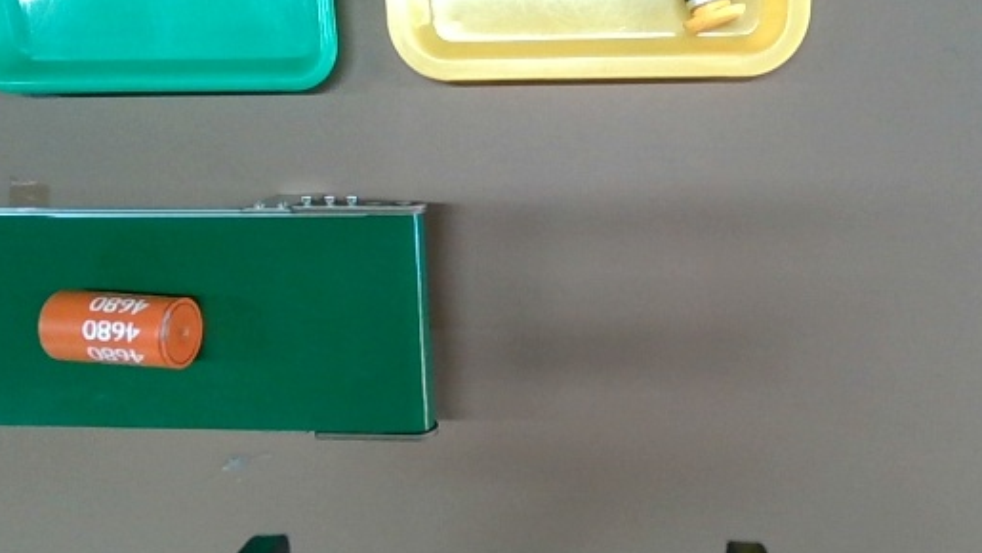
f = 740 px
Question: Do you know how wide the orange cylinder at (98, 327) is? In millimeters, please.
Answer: 43 mm.

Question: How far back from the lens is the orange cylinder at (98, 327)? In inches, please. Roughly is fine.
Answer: 18 in.

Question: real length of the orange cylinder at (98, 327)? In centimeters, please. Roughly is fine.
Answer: 10 cm.

